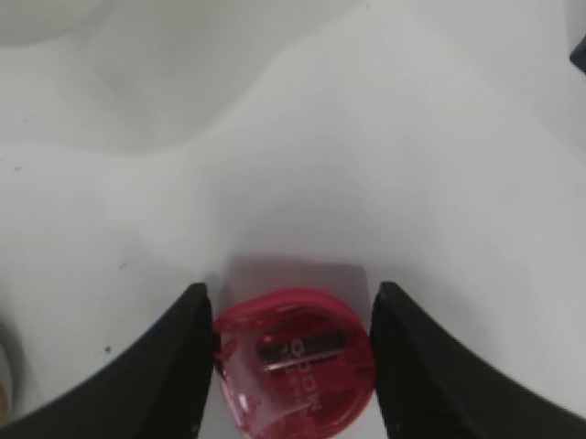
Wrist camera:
> depth from camera for the red pencil sharpener @ (298, 358)
[inches] A rough figure will do. Answer in JSON.
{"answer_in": 4}
